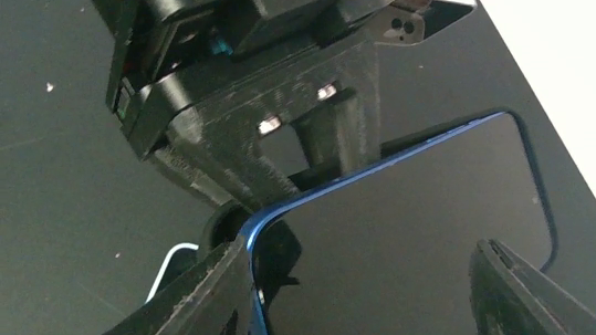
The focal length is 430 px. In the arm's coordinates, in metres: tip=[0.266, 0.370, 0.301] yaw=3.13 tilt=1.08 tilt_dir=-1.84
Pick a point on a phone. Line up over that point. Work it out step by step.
Phone: at (359, 261)
Where the gripper would land: (327, 281)
Gap right in the image ≈ 0.010 m
Gap up in the image ≈ 0.007 m
Image right, in the arm's axes = (cos(yaw), sin(yaw)) = (cos(3.13), sin(3.13)) = (-1.000, 0.012)
Image up, in the arm's axes = (-sin(yaw), cos(yaw)) = (-0.012, -1.000)
Move = gap right · image right + gap up · image up = 0.010 · (-1.000, 0.012) + 0.007 · (-0.012, -1.000) = (-0.010, -0.007) m
Goal = tip + move = (0.266, 0.370) + (-0.010, -0.007) = (0.256, 0.363) m
Length of the move = √((-0.010)² + (-0.007)²) = 0.012 m
Already lined up (within 0.02 m)? 0.012 < 0.02, so yes
